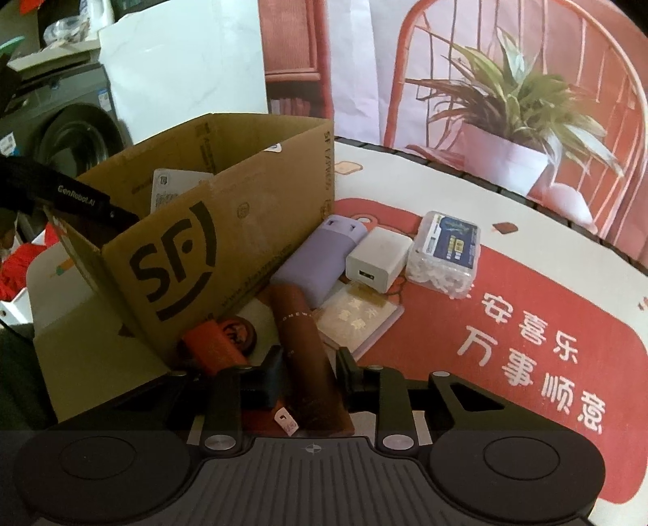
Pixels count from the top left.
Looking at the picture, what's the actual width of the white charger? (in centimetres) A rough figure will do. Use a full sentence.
For the white charger, the width is 4cm.

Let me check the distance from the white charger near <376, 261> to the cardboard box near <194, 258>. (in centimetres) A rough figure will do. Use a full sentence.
Measured point to point, the white charger near <376, 261> and the cardboard box near <194, 258> are 12cm apart.

